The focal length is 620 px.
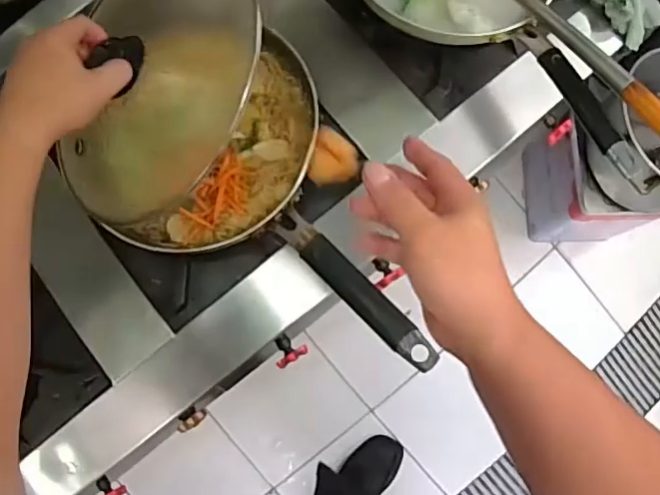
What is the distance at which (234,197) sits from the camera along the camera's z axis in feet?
2.170

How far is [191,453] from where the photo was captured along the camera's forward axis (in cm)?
136.5

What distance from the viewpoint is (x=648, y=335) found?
57.68 inches

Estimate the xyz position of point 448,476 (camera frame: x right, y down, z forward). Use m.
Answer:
(0.285, 0.563, 1.417)

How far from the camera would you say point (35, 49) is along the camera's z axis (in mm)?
439

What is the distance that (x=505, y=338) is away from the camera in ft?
1.149

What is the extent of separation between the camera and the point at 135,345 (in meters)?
0.712

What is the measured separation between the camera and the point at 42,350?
706mm

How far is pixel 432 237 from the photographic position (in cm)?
37.8

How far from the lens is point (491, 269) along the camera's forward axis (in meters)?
0.375
